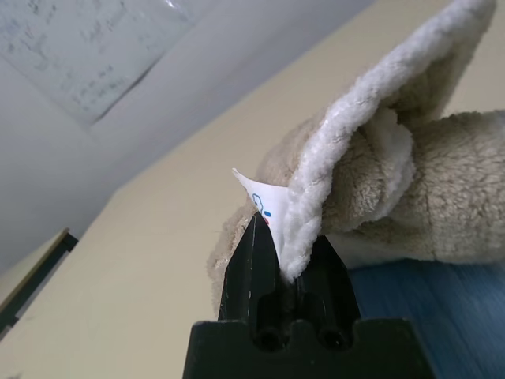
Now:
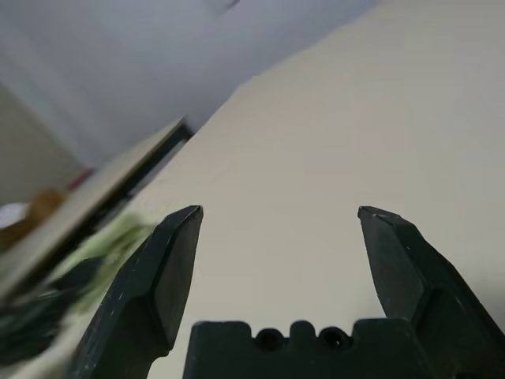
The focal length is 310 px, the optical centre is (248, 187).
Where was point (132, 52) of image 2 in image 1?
out of view
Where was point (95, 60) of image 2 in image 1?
out of view
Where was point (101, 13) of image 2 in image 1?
out of view
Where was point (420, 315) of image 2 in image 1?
on the gripper
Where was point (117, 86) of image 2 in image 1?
out of view
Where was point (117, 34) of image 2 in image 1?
out of view
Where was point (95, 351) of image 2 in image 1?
on the gripper
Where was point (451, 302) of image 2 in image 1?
on the gripper
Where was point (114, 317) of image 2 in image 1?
on the gripper
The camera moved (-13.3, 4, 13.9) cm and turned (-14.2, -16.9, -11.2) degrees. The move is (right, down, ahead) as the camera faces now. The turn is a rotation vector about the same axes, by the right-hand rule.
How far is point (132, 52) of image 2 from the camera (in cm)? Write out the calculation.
Same point in image 1: out of view, so can't triangulate
Depth by eye ≈ 167.6 cm
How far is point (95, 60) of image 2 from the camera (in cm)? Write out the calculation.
Same point in image 1: out of view, so can't triangulate
Depth by eye ≈ 183.8 cm
